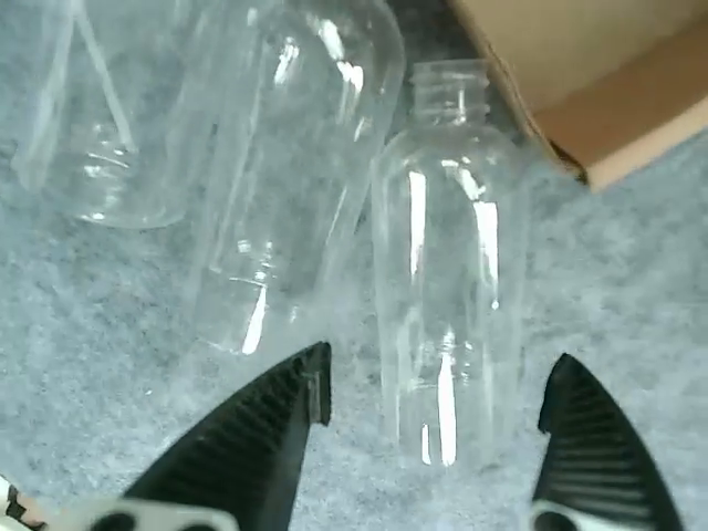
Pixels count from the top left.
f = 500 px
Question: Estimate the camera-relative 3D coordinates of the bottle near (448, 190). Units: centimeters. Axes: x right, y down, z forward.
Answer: 2.6, -2.4, 15.6

